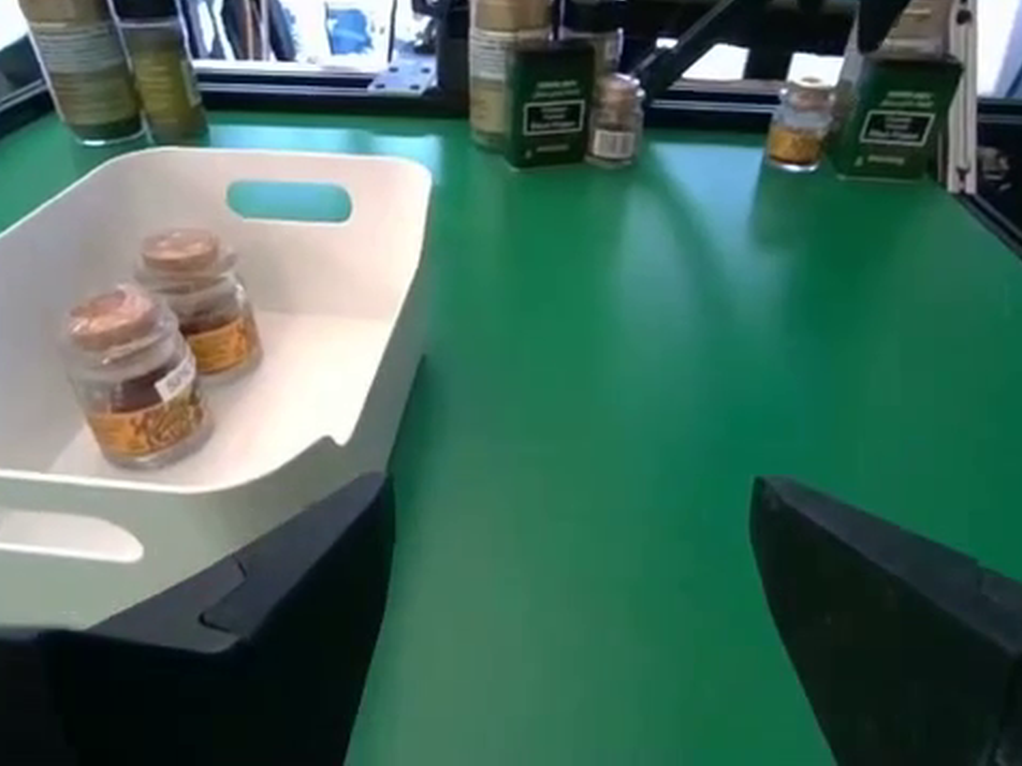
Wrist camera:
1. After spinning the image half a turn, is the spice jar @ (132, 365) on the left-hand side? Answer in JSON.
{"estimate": "no"}
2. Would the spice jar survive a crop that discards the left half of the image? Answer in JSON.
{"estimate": "no"}
